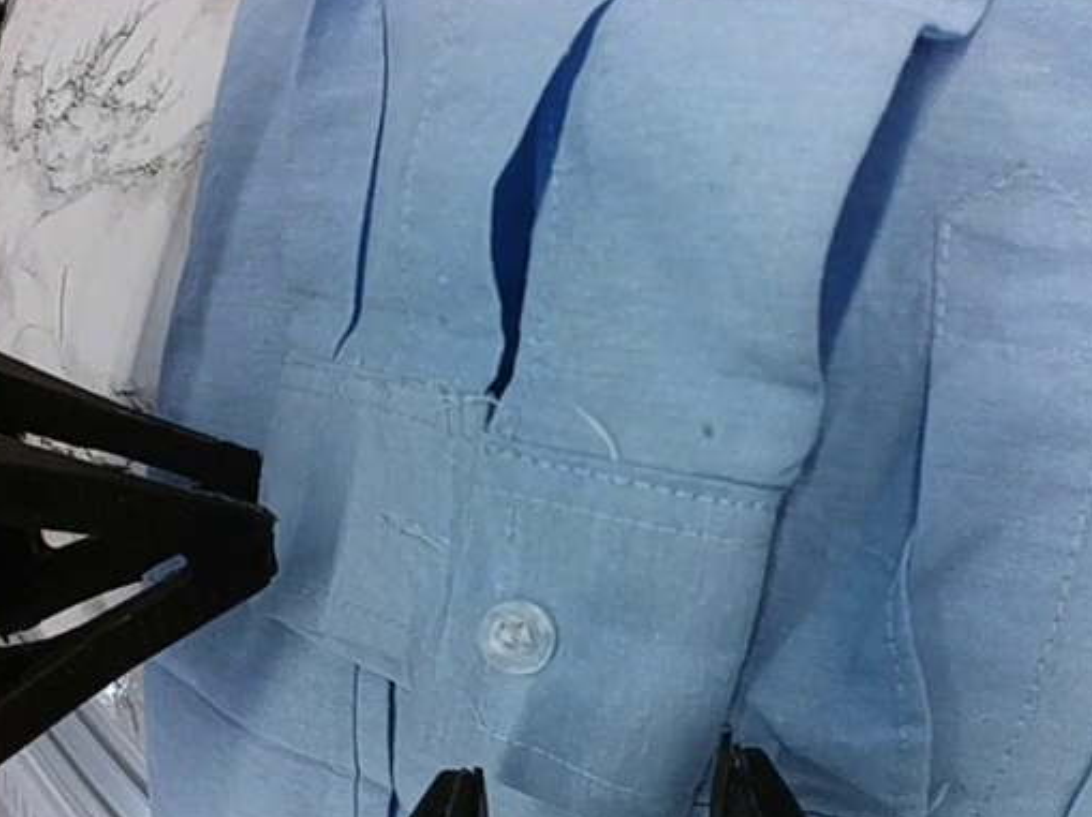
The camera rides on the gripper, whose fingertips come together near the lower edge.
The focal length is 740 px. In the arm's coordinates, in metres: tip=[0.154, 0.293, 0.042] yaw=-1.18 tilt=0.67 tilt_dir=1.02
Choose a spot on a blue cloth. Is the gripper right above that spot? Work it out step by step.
Blue cloth: pixel (515, 294)
Going straight down, the gripper lands at: (616, 767)
Gap right in the picture ≈ -0.018 m
Gap up in the picture ≈ 0.075 m
Picture right, in the arm's axes = (cos(yaw), sin(yaw)) = (cos(-1.18), sin(-1.18)) = (0.381, -0.925)
Picture up, in the arm's axes = (-sin(yaw), cos(yaw)) = (0.925, 0.381)
Move = gap right × picture right + gap up × picture up = -0.018 × (0.381, -0.925) + 0.075 × (0.925, 0.381) = (0.063, 0.045) m
New position = tip + move = (0.154, 0.293) + (0.063, 0.045) = (0.217, 0.338) m
Length of the move = √(0.063² + 0.045²) = 0.077 m
Lined up (within 0.02 m)? 0.077 ≥ 0.02, so no
